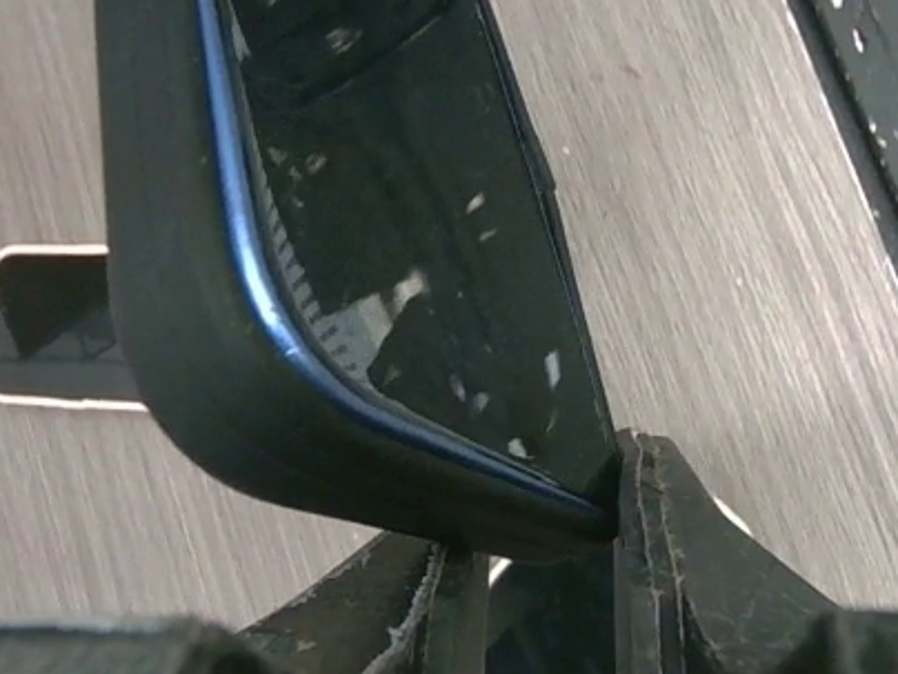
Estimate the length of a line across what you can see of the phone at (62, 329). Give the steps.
Physical span ~ 7.6 cm
Edge pixels: (62, 245), (62, 405)
Span in the image = 405 - 245 = 160 px
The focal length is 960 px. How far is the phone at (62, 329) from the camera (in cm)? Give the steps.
Distance from the camera = focal length * physical span / span in the image = 960 * 7.6 / 160 = 45.6 cm
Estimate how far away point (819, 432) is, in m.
0.380
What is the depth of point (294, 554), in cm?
42.8
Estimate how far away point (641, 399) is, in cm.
39.7
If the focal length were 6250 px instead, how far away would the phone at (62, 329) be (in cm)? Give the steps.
Distance from the camera = focal length * physical span / span in the image = 6250 * 7.6 / 160 = 296.9 cm
